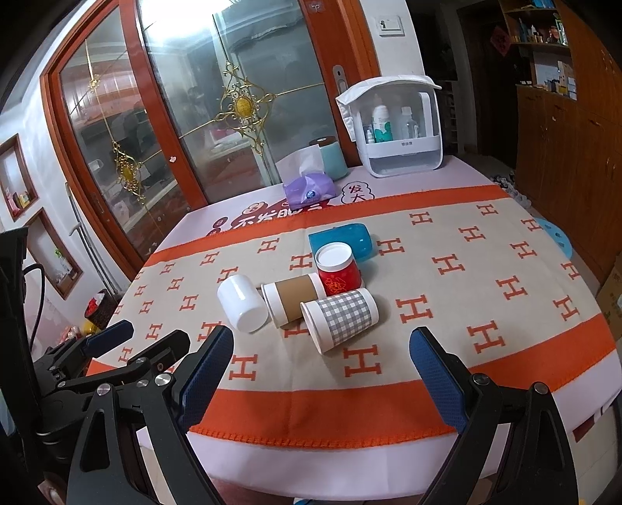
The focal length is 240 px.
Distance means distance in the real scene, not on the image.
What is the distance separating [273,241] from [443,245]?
370 mm

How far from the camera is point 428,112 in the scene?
1.710 ft

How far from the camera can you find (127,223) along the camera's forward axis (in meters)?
1.06

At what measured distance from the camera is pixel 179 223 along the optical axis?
2.843 feet

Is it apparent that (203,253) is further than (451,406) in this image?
Yes

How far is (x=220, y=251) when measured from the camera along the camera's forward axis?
58.6 centimetres

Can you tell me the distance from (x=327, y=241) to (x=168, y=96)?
904 mm

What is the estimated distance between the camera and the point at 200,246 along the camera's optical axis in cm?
64.7

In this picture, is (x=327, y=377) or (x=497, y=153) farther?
(x=497, y=153)

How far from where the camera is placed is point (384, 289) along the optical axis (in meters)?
0.37

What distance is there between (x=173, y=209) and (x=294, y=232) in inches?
37.89

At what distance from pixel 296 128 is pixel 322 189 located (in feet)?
1.11

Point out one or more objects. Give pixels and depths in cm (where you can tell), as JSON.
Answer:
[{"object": "grey checked paper cup", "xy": [339, 319], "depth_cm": 27.9}, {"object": "blue cup", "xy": [342, 240]}, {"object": "red cup", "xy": [337, 268], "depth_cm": 32.3}, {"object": "brown-sleeved paper cup", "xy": [292, 299], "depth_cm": 32.7}, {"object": "white cup", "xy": [242, 302], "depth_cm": 34.7}]

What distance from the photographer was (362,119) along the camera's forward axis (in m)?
0.58

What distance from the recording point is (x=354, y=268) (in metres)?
0.34

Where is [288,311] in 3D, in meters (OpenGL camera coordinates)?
(-0.045, -0.061, -0.323)

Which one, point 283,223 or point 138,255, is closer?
point 283,223

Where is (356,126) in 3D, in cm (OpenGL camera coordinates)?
(10.1, 40.9, -60.4)
